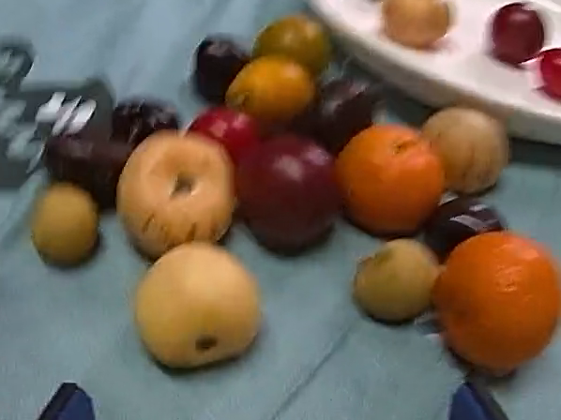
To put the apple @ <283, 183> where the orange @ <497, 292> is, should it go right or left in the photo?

Right.

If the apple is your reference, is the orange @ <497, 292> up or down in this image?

Down.

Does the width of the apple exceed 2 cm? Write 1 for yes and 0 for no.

1

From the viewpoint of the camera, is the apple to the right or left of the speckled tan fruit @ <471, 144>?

Left.

